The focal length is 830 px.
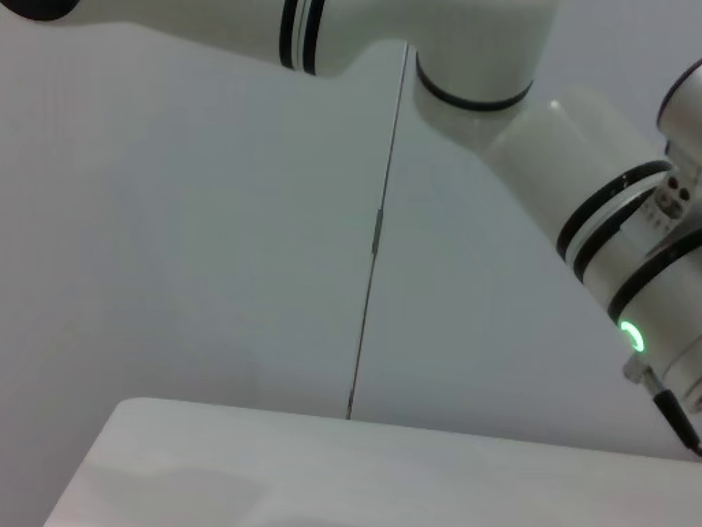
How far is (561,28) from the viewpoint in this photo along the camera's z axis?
2.521 feet

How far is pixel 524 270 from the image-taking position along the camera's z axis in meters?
0.813

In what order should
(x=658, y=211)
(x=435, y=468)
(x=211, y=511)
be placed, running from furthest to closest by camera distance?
(x=435, y=468), (x=211, y=511), (x=658, y=211)

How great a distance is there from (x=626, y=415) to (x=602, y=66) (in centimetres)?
34.9

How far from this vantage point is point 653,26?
30.49 inches

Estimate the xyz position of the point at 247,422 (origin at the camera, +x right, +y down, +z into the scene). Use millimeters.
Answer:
(-94, 144, 751)

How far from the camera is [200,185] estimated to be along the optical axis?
0.785 metres

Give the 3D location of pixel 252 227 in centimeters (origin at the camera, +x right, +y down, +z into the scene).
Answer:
(-9.5, -3.4, 79.4)

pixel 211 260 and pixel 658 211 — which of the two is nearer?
pixel 658 211

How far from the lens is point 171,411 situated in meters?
0.744

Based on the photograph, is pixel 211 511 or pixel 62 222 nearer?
pixel 211 511

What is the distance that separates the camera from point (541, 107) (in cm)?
43.1

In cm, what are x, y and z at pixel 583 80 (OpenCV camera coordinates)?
(21.9, -17.3, 78.1)

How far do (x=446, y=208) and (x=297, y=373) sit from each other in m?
0.219

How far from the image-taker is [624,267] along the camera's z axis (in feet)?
1.278

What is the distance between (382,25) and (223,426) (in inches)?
17.23

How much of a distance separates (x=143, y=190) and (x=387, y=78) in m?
0.254

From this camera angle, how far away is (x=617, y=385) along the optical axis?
0.844 meters

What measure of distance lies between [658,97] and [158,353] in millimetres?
541

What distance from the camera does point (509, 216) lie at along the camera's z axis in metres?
0.802

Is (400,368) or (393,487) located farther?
(400,368)

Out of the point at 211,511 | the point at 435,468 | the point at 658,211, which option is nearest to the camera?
the point at 658,211

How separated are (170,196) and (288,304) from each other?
15.3cm
